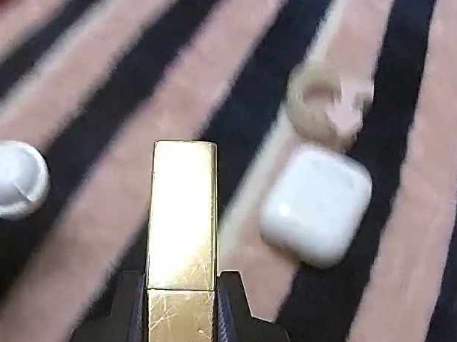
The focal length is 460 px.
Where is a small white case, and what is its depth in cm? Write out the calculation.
Position in the image: (315, 207)
Edge pixels: (274, 183), (357, 225)
Apparent size = sqrt((357 - 274)^2 + (225 - 183)^2) = 93 px
Physical size: about 4.2 cm
Depth = focal length * physical size / apparent size = 460 * 4.2 / 93 = 20.8 cm
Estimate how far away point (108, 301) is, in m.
0.19
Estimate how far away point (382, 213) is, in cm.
20.4
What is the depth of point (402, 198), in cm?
20.7
